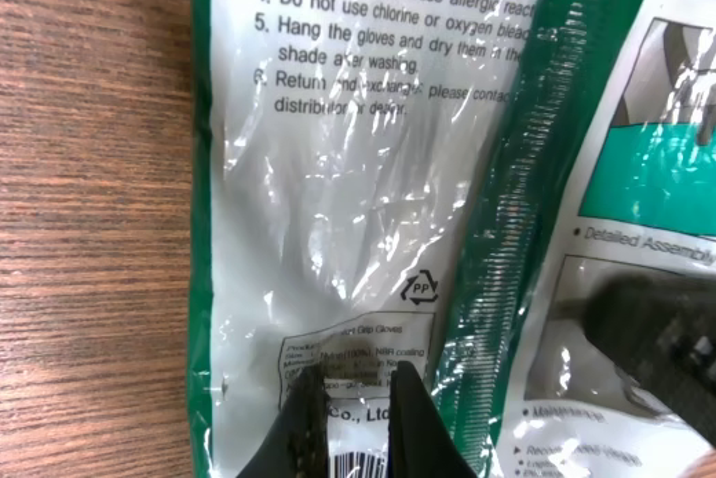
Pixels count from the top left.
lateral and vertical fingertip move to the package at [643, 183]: 0.061m right, 0.039m up
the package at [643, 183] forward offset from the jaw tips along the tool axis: 0.020m
